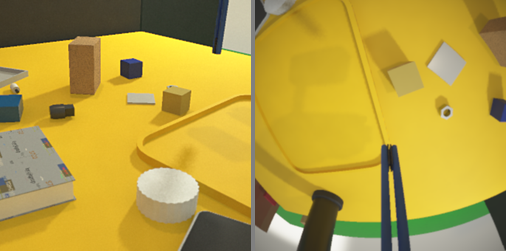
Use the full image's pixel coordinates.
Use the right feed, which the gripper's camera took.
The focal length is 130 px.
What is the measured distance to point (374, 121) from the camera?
0.640ft

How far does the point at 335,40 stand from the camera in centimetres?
14.2

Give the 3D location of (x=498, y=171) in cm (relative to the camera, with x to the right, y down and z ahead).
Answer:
(34.2, 13.0, 26.0)

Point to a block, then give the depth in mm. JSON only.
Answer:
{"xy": [406, 78], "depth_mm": 138}

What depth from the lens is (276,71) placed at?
156 mm

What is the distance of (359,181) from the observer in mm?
263

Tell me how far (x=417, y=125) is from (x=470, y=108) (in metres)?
0.097

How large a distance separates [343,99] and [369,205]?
286mm

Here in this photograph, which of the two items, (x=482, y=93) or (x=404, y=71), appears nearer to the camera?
(x=404, y=71)

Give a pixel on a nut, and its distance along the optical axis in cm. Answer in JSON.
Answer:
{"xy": [448, 113], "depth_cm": 18.5}

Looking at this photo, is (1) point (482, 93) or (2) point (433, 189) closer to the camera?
(1) point (482, 93)

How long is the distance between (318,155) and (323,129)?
6.2 centimetres

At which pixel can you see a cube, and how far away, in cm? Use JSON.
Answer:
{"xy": [502, 110], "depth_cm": 15.1}

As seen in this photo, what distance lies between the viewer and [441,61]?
0.152 meters

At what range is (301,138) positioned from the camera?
21.3cm

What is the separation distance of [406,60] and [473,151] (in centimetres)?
21.9

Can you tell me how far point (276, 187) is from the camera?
1.027 feet

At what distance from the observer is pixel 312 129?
8.03 inches

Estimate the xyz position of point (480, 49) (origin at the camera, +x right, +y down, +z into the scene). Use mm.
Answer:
(152, -117, 138)

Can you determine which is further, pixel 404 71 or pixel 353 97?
pixel 353 97

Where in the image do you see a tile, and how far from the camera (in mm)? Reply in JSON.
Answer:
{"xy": [446, 63], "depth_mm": 152}
